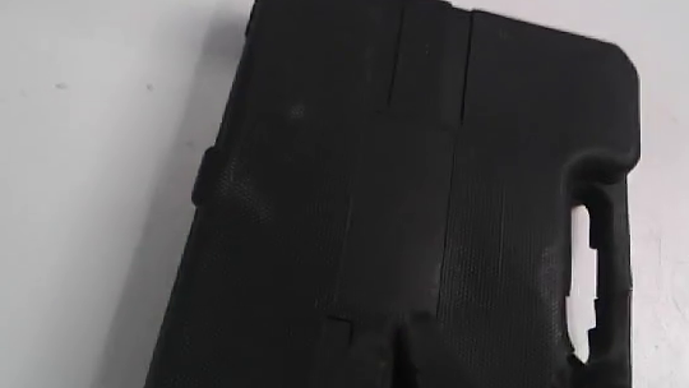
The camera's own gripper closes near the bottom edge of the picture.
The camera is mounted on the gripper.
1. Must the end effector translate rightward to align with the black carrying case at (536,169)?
yes
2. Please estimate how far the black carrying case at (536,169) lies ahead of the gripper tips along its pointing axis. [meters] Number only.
0.20
